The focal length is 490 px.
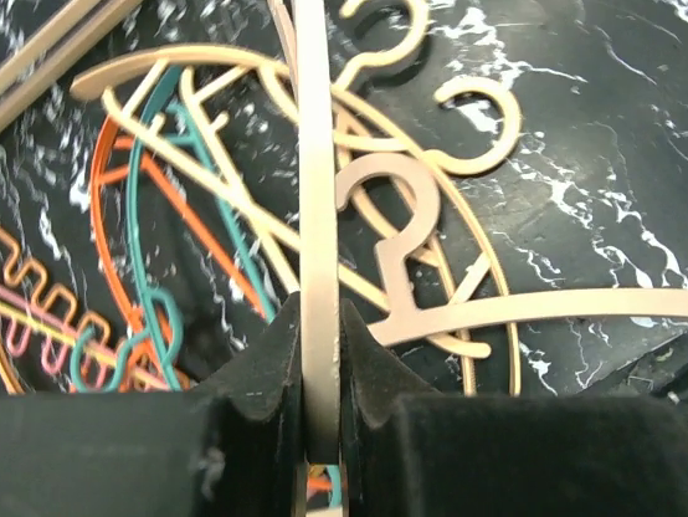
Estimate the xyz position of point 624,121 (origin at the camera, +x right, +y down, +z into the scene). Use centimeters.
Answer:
(17.4, -8.6, 30.4)

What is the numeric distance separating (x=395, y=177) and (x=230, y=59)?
0.548 feet

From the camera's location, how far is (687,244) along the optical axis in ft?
0.940

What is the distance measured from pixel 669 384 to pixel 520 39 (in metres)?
0.237

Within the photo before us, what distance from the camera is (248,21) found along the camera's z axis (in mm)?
404

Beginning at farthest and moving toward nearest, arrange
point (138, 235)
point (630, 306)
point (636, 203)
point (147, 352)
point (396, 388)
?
point (138, 235) > point (147, 352) > point (636, 203) > point (630, 306) > point (396, 388)

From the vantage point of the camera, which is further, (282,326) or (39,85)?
(39,85)

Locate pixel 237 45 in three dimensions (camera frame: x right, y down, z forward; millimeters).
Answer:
(-90, -181, 406)

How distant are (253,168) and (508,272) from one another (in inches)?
8.21

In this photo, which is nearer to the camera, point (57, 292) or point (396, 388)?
point (396, 388)

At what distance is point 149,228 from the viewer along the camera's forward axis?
416 mm

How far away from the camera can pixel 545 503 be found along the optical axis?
0.030 m

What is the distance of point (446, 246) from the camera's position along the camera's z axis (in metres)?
0.332

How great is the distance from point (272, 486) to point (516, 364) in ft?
0.892

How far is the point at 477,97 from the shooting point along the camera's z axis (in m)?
0.335

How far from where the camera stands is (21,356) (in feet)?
1.477

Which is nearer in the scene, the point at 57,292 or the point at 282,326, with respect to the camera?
the point at 282,326

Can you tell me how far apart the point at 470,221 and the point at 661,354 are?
134 mm

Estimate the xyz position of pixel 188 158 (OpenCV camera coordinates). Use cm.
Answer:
(-13.2, -8.4, 40.5)

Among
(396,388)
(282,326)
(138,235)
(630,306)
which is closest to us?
(396,388)

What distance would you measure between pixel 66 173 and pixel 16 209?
2.83 inches

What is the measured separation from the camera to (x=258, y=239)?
38.0 centimetres

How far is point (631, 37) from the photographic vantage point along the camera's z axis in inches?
12.08
